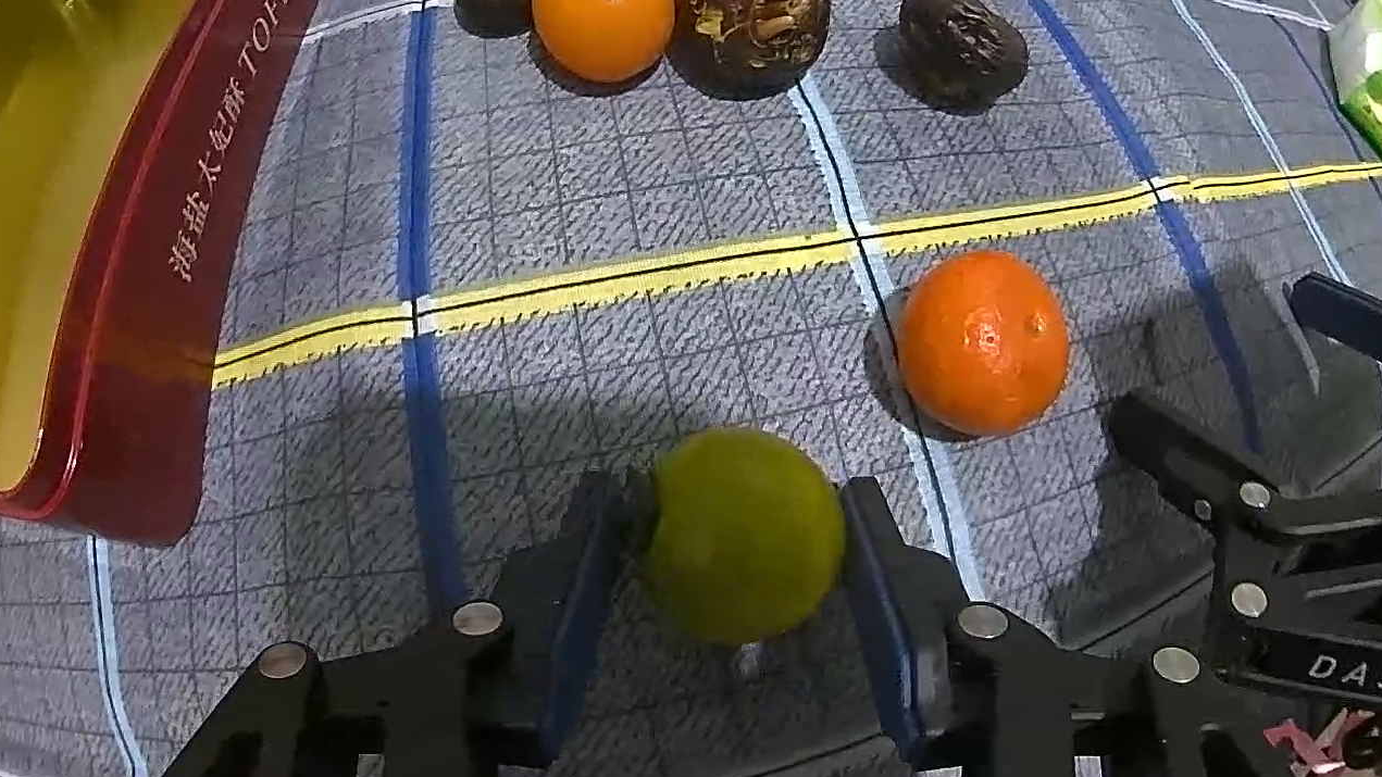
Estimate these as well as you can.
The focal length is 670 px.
**Question:** If the green fruit at pixel [745, 551] shifted slightly right in the frame, would the horizontal distance between the green fruit at pixel [745, 551] and the orange fruit at pixel [981, 335] shrink?
**Answer:** yes

**Question:** Numbering the items starting from the image's left edge, which gets number 1, the green fruit at pixel [745, 551] or the orange fruit at pixel [981, 335]?
**Answer:** the green fruit

